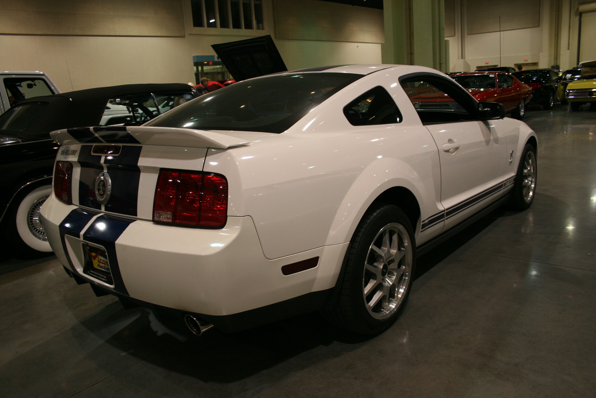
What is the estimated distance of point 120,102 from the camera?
163 inches

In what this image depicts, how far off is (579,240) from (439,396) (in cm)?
222

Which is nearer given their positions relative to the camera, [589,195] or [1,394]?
[1,394]

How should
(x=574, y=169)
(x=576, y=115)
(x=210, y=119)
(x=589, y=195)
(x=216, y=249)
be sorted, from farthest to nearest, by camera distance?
1. (x=576, y=115)
2. (x=574, y=169)
3. (x=589, y=195)
4. (x=210, y=119)
5. (x=216, y=249)

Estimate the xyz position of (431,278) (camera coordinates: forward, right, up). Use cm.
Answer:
(274, 84, -50)

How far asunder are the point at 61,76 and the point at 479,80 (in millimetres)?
12871

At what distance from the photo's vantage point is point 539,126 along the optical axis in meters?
10.8

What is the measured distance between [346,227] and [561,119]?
1262 centimetres

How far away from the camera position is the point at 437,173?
247 centimetres

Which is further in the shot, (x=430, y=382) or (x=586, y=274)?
(x=586, y=274)

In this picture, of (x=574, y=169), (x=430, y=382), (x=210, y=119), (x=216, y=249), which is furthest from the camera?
(x=574, y=169)

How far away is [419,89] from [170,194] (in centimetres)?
829

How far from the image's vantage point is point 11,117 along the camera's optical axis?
421cm

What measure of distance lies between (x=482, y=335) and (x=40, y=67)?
50.9 feet

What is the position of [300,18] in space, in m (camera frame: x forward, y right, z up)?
(21.17, 0.14, 8.79)

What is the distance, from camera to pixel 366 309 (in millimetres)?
2006

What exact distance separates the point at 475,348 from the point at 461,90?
70.8 inches

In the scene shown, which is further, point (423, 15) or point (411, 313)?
point (423, 15)

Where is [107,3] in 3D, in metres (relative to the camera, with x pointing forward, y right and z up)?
(14.77, -6.50, 6.65)

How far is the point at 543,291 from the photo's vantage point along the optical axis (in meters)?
2.47

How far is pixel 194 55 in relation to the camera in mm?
17359

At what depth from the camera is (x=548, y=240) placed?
128 inches

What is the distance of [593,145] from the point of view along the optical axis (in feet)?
24.1
